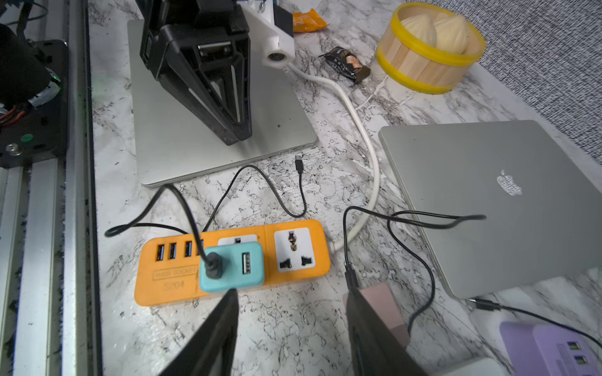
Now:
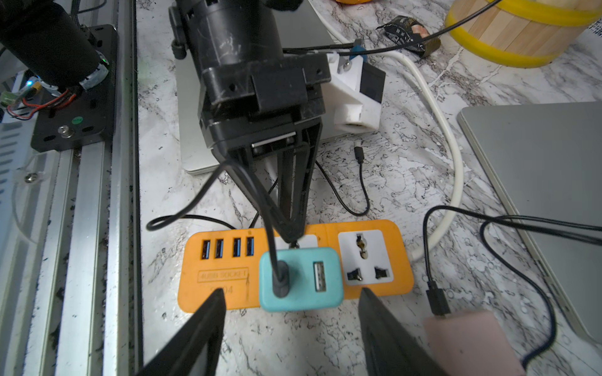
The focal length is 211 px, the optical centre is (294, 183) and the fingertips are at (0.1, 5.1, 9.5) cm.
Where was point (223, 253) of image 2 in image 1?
[176, 254]
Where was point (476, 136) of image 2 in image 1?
[389, 149]
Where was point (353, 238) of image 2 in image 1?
[286, 235]
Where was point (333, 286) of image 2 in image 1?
[255, 269]
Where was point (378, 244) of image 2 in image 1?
[305, 238]
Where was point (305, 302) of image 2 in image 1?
[234, 283]
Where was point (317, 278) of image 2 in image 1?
[244, 264]
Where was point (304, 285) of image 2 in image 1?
[233, 270]
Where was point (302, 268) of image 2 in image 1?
[233, 258]
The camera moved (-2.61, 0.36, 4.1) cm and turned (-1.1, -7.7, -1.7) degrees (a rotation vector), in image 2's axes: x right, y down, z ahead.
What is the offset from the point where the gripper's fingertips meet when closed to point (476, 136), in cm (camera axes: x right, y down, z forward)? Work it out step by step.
Same point in image 1: (389, 149)
Lens distortion: small
With the camera's turn undone = (389, 149) rotated by (1.1, 7.7, 1.7) degrees = (427, 146)
Parallax in x = 427 - 476 = -49 px
Pixels from centre = 427 - 294 = 133 px
Depth = (focal length * move right - pixels from centre * move ahead) / parallax = (211 * (-2.61) - 133 * 4.1) / (-49) = (-550.71 - 545.3) / (-49) = -1096.01 / (-49) = 22.4 cm
Right of the camera: about 19.4 cm
Down from the camera: about -4.7 cm
From the fingertips = (right, down, depth) - fingertips = (19.4, -4.7, 22.4) - (0.1, 5.1, 9.5) = (19.3, -9.8, 12.9) cm
Would the fingertips close on that exact spot? no
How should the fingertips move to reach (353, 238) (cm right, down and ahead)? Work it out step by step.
Same point in image 1: (286, 235)
Lens distortion: small
With the camera's turn undone = (286, 235) rotated by (1.1, 7.7, 1.7) degrees = (313, 231)
Parallax in x = 313 - 353 = -40 px
Pixels from centre = 313 - 294 = 19 px
Depth = (focal length * move right - pixels from centre * move ahead) / parallax = (211 * (-2.61) - 19 * 4.1) / (-40) = (-550.71 - 77.9) / (-40) = -628.61 / (-40) = 15.7 cm
Right of the camera: about 4.4 cm
Down from the camera: about 3.8 cm
From the fingertips = (right, down, depth) - fingertips = (4.4, 3.8, 15.7) - (0.1, 5.1, 9.5) = (4.3, -1.3, 6.2) cm
Would the fingertips close on that exact spot? no
